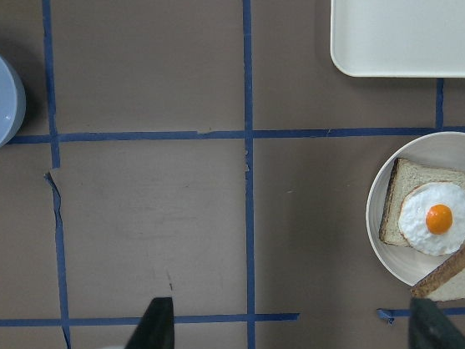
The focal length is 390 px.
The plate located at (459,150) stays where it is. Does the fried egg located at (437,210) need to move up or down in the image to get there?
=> up
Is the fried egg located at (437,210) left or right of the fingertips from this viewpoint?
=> right
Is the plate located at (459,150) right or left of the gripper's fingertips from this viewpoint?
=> right
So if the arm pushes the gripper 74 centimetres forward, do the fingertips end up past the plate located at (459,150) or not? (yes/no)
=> Yes
